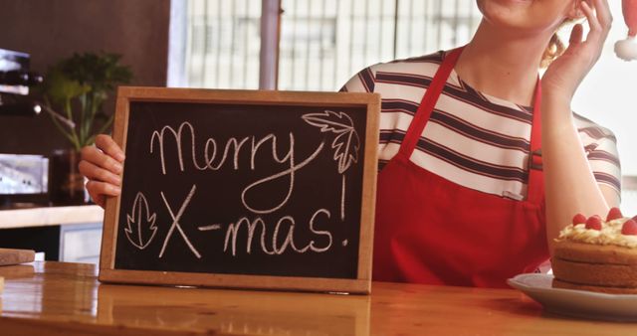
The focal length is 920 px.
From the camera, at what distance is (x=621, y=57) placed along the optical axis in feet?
5.95

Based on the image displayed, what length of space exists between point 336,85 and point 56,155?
1.74 metres

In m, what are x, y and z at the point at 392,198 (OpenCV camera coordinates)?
(0.15, 0.06, 1.85)

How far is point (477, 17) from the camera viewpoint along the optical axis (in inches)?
188

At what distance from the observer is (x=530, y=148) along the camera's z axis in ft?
6.12

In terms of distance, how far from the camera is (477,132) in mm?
1896

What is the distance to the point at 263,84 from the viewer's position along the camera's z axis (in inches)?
195

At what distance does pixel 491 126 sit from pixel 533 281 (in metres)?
0.61

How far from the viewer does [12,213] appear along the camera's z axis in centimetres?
289

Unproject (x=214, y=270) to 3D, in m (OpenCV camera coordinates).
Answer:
(-0.14, 0.14, 1.26)

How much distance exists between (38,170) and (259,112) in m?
2.28

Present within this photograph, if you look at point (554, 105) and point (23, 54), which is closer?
point (554, 105)

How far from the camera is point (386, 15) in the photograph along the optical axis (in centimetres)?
486

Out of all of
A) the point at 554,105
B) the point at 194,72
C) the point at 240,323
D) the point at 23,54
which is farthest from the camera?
the point at 194,72

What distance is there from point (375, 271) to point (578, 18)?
0.65 m

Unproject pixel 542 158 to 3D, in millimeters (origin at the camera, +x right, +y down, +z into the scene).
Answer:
(402, -17, 1648)

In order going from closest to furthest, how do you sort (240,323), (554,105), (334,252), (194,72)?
(240,323) → (334,252) → (554,105) → (194,72)

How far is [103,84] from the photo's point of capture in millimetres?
3846

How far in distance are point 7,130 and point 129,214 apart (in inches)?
101

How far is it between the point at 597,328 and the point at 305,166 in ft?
1.48

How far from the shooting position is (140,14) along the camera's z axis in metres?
4.40

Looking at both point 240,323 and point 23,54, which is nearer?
point 240,323
